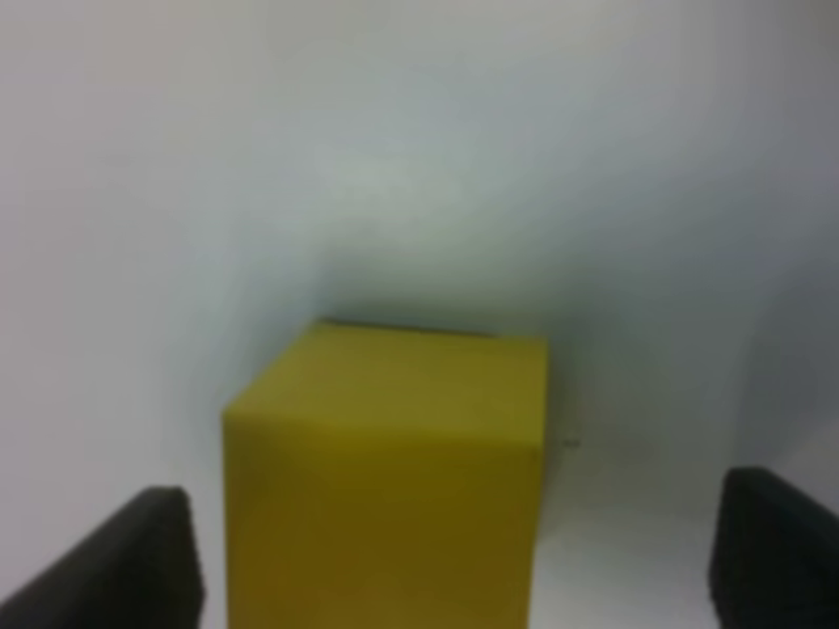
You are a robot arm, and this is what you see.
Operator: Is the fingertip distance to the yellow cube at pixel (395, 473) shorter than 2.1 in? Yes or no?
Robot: Yes
